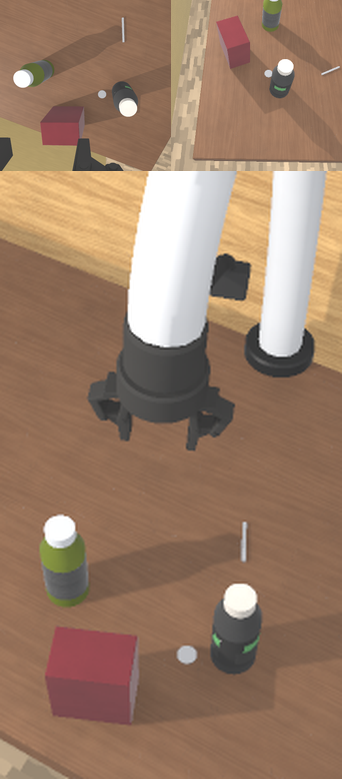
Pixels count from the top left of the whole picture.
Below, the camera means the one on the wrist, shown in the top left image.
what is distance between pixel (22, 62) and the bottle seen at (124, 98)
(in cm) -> 25.6 cm.
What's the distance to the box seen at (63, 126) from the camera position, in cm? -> 33.0 cm.
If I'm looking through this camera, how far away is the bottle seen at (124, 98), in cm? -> 28.9 cm.
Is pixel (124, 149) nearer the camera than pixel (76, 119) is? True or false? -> False.
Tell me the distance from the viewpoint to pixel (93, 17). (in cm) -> 35.8 cm.
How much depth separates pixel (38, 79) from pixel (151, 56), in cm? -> 5.0 cm.
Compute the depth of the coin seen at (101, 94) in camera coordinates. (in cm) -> 39.5 cm.
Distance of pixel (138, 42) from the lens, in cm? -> 36.0 cm.
